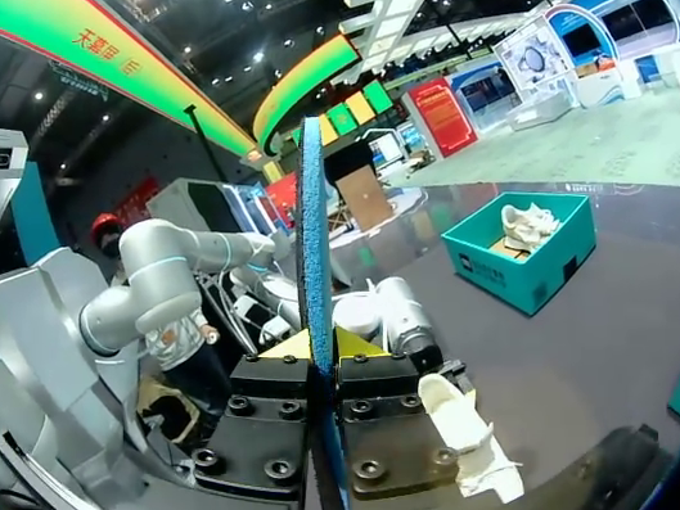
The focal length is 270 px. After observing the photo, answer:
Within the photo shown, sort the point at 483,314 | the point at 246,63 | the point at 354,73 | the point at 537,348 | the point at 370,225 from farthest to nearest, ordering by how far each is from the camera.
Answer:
1. the point at 354,73
2. the point at 246,63
3. the point at 370,225
4. the point at 483,314
5. the point at 537,348

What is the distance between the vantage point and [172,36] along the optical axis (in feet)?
11.687

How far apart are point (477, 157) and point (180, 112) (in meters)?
7.466

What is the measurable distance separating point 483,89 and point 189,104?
8.439 meters

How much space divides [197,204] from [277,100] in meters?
3.989

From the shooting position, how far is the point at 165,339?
1.145 m

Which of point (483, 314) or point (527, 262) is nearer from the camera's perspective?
point (527, 262)

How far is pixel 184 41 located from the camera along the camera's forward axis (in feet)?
12.750

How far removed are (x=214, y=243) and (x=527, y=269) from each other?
669 millimetres

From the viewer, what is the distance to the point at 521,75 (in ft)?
15.650

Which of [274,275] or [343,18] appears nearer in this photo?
[274,275]

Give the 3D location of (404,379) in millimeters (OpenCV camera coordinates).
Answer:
(21, 41, 81)

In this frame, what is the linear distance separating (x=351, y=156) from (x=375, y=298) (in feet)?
17.608

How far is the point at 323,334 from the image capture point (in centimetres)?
9.6

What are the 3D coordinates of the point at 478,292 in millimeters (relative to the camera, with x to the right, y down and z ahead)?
(380, 108, 676)

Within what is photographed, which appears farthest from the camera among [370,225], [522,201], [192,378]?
[370,225]

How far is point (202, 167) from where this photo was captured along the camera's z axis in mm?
6819

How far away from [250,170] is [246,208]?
6.091 feet

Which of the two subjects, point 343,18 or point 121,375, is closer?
point 121,375

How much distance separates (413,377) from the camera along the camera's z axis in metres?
0.080

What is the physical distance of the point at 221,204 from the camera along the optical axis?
233.58 inches

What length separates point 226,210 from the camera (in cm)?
608.1

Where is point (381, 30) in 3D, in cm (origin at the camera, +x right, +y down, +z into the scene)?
(133.3, -650.6, 590.6)
